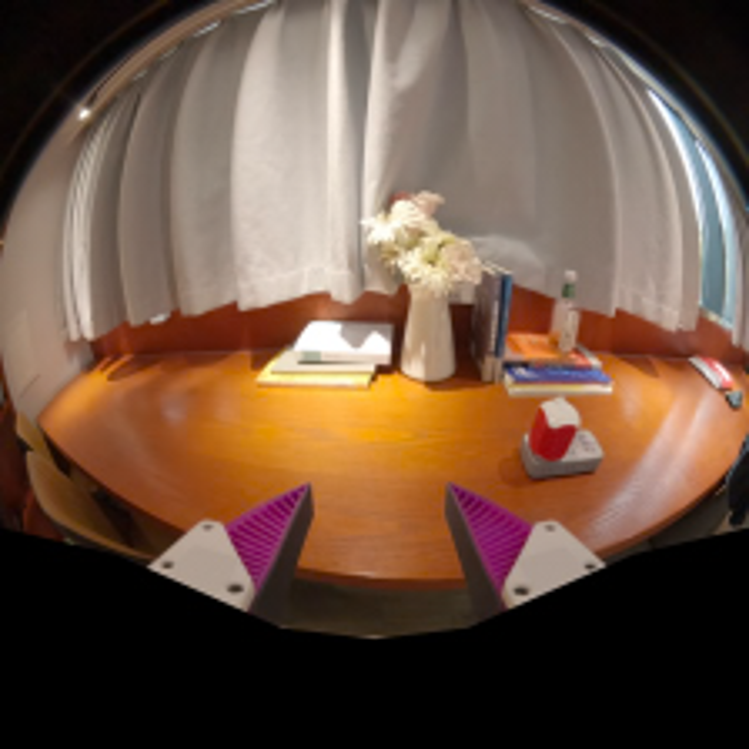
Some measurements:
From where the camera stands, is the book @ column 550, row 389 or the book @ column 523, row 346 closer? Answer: the book @ column 550, row 389
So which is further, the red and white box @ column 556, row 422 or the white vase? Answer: the white vase
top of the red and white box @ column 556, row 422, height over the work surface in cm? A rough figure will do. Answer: 11 centimeters
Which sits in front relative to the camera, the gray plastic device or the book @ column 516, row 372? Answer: the gray plastic device
